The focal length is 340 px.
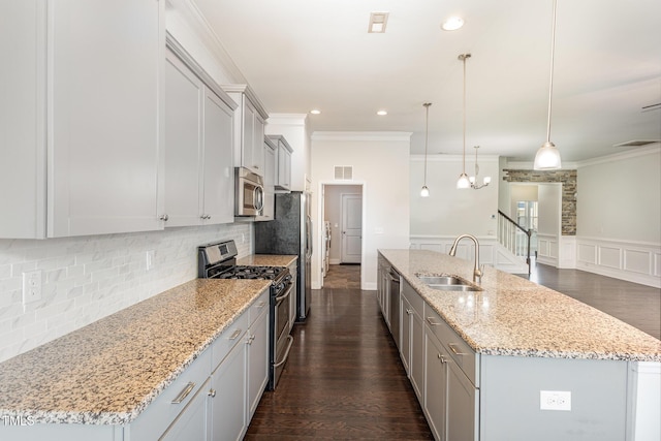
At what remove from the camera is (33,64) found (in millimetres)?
964

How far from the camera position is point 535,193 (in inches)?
459

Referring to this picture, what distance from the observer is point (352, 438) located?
216 centimetres

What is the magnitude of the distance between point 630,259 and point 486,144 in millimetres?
4056

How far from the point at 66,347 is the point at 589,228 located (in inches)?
412

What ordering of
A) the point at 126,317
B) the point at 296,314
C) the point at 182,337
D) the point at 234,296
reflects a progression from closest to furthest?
1. the point at 182,337
2. the point at 126,317
3. the point at 234,296
4. the point at 296,314

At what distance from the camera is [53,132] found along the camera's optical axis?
0.99 m

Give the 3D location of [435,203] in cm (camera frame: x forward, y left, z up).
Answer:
(817, -254, 40)

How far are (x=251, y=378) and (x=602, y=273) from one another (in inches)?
361

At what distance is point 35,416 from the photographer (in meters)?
0.90

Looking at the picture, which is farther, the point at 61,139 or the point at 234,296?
the point at 234,296

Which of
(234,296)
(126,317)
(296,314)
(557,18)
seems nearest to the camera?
(126,317)

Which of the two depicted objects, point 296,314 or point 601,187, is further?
point 601,187

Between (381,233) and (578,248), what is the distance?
6.20 metres

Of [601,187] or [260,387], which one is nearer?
[260,387]

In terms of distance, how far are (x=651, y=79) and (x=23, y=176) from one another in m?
5.26

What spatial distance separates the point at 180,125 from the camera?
1847 millimetres

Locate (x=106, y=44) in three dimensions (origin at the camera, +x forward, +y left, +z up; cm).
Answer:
(122, 81, 63)

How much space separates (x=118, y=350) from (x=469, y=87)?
13.7ft

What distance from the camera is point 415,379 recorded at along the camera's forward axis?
2.51m

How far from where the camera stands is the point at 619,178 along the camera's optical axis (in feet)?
25.1

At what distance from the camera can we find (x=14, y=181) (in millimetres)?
963

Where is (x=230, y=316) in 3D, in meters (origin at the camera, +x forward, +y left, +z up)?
(1.71, 0.51, -0.49)
